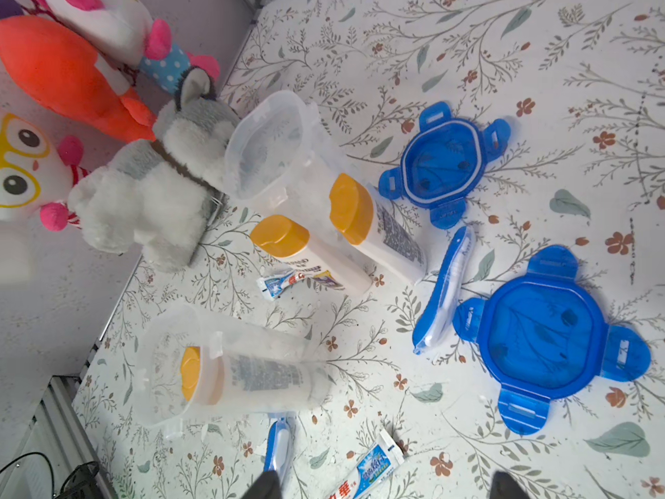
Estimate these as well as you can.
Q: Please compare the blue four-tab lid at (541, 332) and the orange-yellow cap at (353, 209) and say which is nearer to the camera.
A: the orange-yellow cap
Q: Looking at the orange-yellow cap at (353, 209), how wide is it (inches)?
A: 1.4 inches
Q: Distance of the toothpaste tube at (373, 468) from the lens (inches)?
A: 11.2 inches
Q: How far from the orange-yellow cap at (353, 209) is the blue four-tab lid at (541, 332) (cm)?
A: 16.0 centimetres
